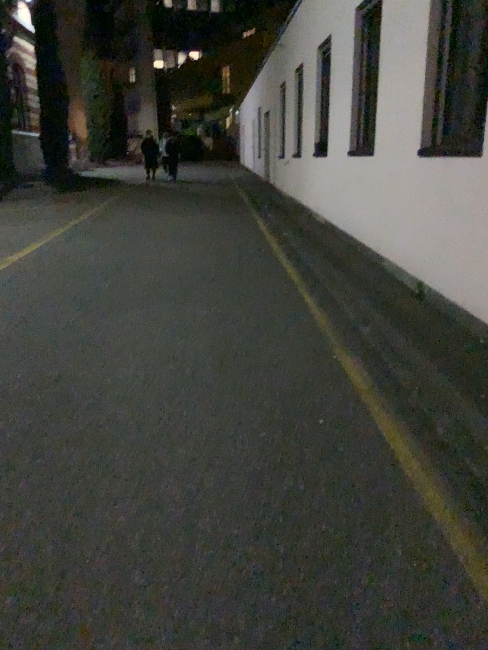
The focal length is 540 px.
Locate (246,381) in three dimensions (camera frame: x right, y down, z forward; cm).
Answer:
(2, 39, 329)

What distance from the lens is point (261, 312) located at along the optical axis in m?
4.55

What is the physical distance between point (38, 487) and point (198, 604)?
0.93m

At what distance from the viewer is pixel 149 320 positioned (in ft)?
14.1

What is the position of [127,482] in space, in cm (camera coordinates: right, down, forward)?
(-49, 70, 228)

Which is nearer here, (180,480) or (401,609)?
(401,609)

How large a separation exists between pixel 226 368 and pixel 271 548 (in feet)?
5.36

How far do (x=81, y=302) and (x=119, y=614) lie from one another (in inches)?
134

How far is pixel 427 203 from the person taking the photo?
14.6 ft

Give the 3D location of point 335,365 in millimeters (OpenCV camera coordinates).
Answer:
(610, 315, 3545)

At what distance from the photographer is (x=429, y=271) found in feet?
14.6

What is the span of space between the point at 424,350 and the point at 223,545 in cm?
226

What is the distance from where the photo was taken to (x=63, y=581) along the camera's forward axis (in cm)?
176

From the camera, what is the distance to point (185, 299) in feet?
15.9

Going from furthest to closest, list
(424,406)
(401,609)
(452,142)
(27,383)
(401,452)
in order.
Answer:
(452,142)
(27,383)
(424,406)
(401,452)
(401,609)

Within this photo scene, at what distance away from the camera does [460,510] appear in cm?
215

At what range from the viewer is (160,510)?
2111 mm

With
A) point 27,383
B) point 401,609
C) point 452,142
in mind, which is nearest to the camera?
point 401,609

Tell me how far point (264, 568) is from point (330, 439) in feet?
3.06

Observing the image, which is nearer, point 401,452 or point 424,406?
point 401,452

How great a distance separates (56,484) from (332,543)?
1161 millimetres

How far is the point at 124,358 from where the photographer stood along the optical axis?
3.58 m
